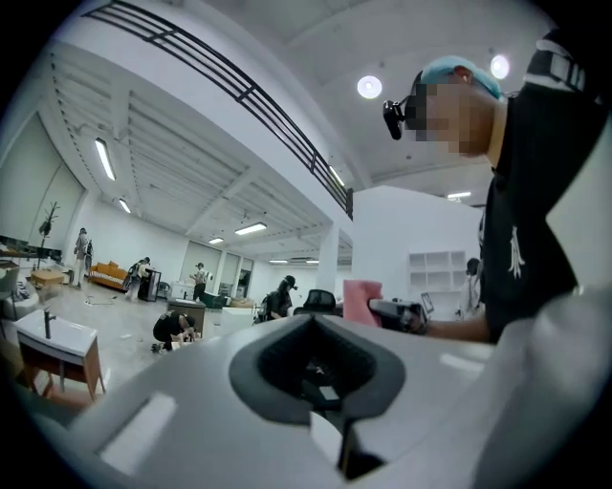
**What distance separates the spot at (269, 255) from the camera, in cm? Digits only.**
625

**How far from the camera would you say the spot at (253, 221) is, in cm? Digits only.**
357

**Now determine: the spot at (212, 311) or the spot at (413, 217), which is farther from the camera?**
spot at (212, 311)

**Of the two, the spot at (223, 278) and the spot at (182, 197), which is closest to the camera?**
spot at (182, 197)

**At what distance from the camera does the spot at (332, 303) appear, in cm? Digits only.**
146

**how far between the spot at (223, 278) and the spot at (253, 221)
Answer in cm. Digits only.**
369

